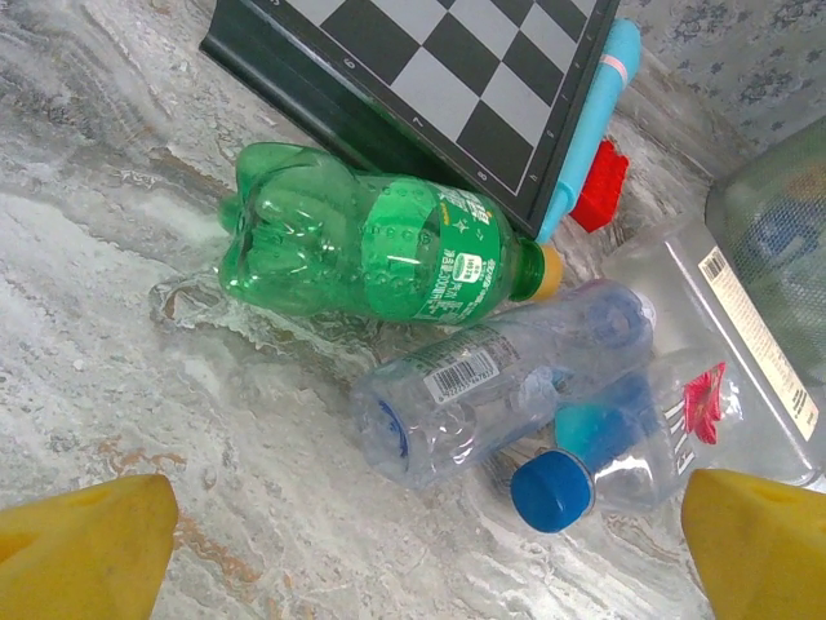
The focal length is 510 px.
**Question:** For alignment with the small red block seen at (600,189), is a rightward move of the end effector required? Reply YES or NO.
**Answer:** YES.

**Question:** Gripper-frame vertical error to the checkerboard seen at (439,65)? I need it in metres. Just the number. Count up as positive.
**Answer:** +0.07

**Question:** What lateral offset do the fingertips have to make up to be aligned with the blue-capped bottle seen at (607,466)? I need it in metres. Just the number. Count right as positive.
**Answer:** +0.08

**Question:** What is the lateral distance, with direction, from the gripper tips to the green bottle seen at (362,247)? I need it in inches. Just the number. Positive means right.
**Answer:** -1

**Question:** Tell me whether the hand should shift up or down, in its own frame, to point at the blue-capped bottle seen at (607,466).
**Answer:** down

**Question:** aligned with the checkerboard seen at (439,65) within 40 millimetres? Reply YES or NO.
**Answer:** NO.

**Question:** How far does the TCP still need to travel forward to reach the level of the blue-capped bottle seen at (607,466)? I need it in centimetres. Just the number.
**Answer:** 10

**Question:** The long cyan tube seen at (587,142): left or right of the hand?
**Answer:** right

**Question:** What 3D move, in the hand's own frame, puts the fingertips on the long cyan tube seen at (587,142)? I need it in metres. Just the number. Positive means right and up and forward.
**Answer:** (+0.10, +0.03, +0.27)

